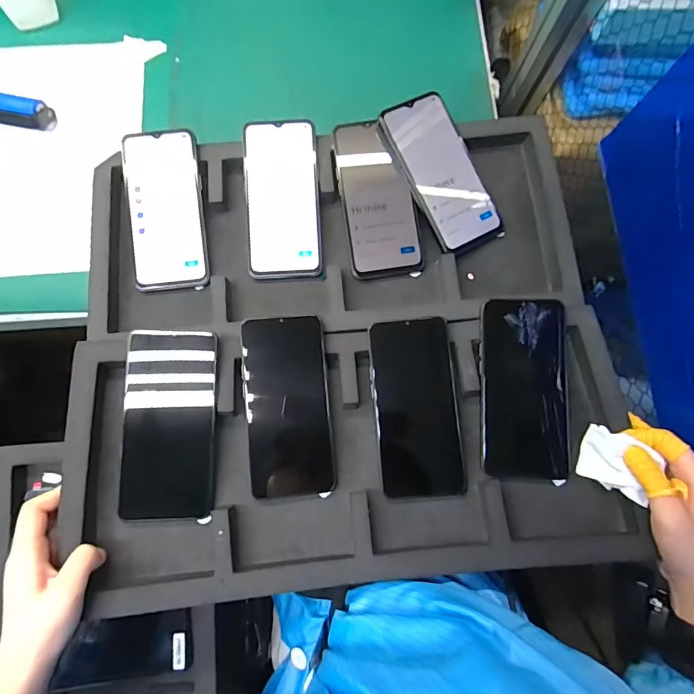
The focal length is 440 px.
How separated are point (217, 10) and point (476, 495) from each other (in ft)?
2.104

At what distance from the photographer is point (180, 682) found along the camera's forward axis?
16.56 inches

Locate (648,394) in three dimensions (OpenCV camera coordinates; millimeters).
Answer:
(288, 46, 416)

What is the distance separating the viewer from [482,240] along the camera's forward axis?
464mm

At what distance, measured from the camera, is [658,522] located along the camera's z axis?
33.0 cm

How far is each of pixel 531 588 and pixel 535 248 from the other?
0.399m

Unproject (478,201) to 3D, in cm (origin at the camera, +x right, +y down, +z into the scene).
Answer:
(13.8, -15.2, 45.6)

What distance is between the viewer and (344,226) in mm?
457

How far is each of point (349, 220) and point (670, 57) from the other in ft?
1.004

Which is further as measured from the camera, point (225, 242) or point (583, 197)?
point (583, 197)

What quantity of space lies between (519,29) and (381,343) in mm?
523

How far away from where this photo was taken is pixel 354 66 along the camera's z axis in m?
0.545

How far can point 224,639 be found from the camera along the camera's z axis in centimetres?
43.9

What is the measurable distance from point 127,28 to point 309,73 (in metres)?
0.237

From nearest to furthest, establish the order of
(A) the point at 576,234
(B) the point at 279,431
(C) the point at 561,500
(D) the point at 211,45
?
(C) the point at 561,500
(D) the point at 211,45
(A) the point at 576,234
(B) the point at 279,431

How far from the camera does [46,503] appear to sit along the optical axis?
0.348 metres

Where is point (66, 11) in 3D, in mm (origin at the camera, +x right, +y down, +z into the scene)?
(-356, -427, 555)

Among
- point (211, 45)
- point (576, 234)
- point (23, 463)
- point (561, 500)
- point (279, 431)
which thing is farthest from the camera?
point (279, 431)

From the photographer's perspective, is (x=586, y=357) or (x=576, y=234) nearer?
(x=586, y=357)

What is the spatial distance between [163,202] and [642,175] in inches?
18.36

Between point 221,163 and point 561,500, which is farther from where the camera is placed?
point 221,163

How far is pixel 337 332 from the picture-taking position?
420 millimetres

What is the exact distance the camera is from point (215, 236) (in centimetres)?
47.3
